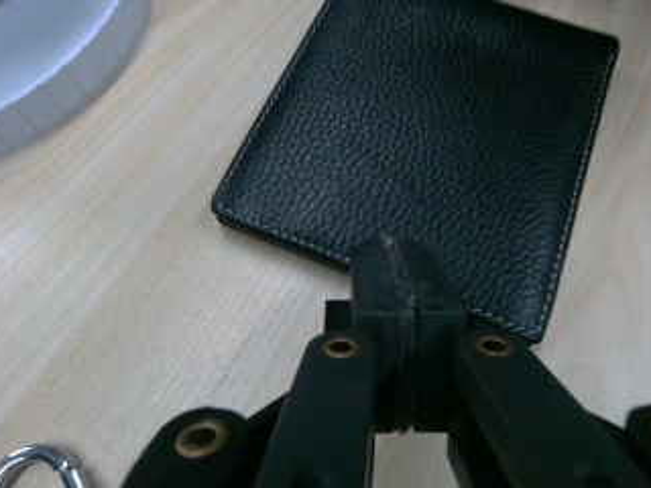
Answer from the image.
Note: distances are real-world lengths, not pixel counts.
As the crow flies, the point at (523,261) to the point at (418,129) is 5.2 cm.
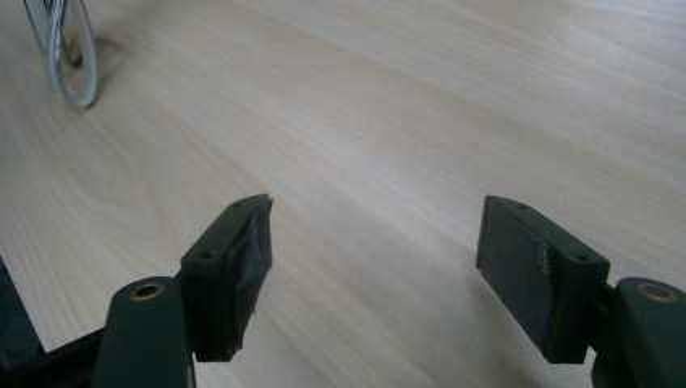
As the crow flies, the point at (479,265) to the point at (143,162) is 16.8 cm.
